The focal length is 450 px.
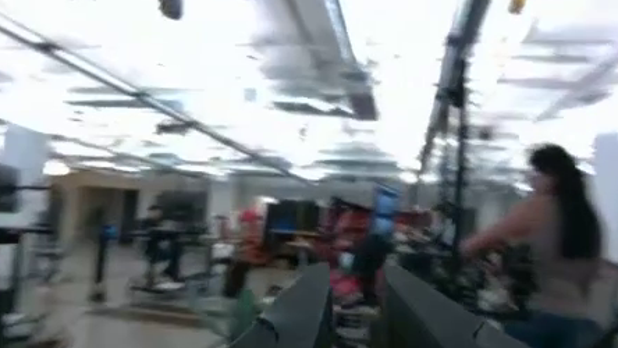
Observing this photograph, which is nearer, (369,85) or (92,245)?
(369,85)

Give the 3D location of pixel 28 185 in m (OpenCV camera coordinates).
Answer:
(-2.721, 0.121, 4.434)

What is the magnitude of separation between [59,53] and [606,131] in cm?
508.1

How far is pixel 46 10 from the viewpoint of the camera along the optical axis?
13.083 feet

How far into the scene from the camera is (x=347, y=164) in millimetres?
5326

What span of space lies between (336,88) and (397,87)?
2.041 feet

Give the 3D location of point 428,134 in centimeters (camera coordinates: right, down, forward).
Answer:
(123.4, -40.4, 466.8)

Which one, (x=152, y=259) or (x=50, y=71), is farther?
(x=152, y=259)

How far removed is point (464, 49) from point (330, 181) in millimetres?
2166

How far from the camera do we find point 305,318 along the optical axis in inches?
2.93

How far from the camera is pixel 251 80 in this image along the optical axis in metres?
4.704

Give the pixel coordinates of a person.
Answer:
(556, 255)

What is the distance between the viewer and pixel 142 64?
4586mm

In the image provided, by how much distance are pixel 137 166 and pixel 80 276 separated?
136.9 centimetres

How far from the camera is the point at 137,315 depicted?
14.289 ft

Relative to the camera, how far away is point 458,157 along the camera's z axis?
6.891 feet

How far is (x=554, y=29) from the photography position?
3.552m

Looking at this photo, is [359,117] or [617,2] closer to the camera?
[617,2]
